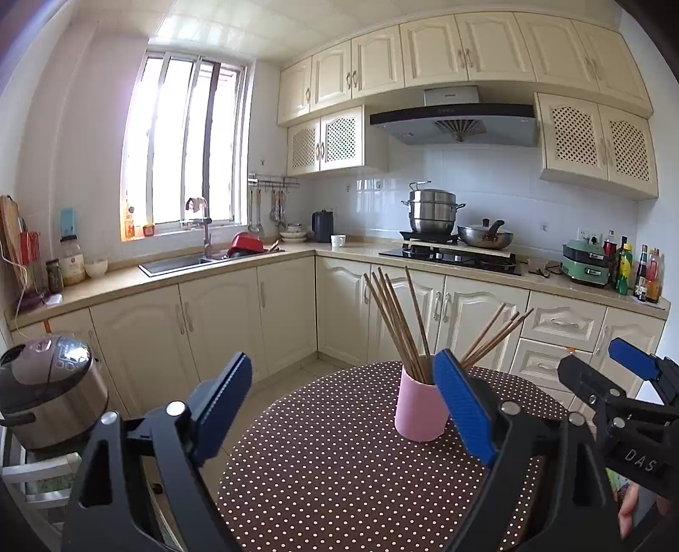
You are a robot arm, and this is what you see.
The distance between the lens and pixel (310, 247) is 1.70 metres.
In this image, the depth of pixel (164, 267) is roughly 1.11 metres.
In this photo, of pixel (264, 80) and pixel (489, 91), the one closer to the camera is pixel (489, 91).
From the viewpoint of this photo, pixel (270, 155) is 1.84 metres away.
Pixel (164, 267) and pixel (264, 80) are 1.66 metres apart.
In this image, the depth of pixel (292, 361) is roughly 1.61 metres.
